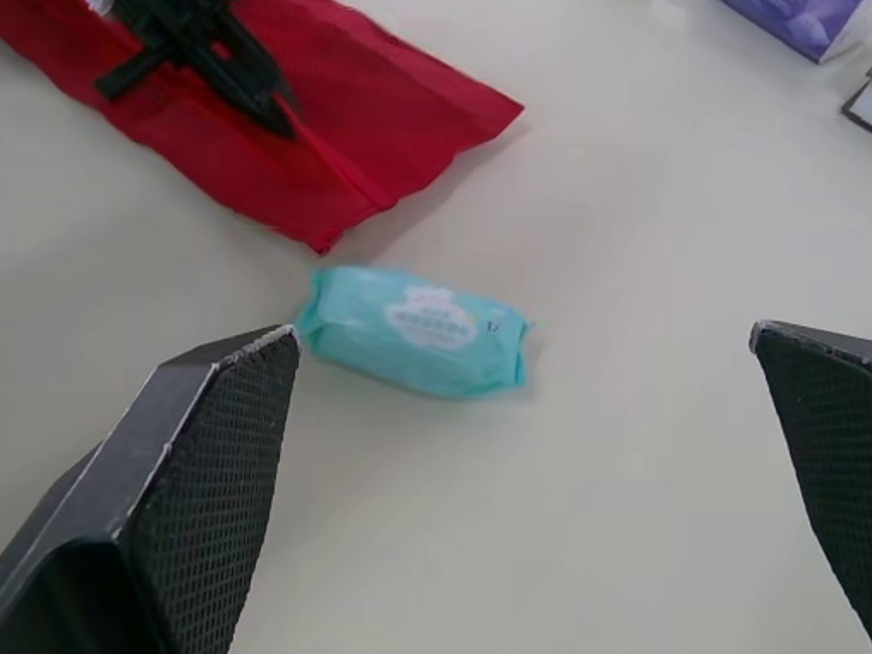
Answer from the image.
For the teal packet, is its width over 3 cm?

Yes

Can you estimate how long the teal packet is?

Approximately 9.9 cm

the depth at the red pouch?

Approximately 38.7 cm

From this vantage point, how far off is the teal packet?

Approximately 28.3 cm

